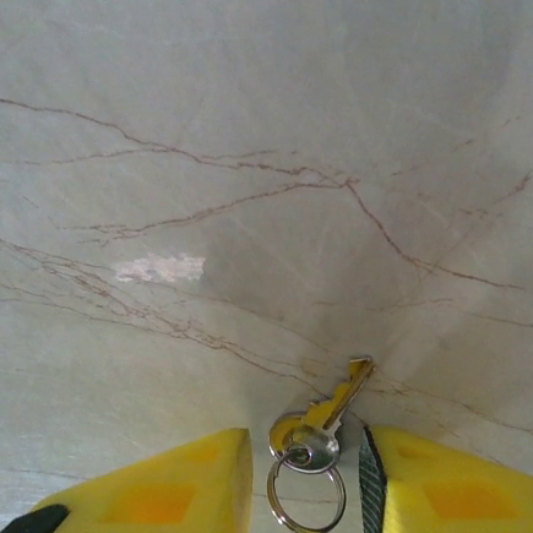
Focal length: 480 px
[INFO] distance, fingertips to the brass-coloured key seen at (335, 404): 1.3 cm
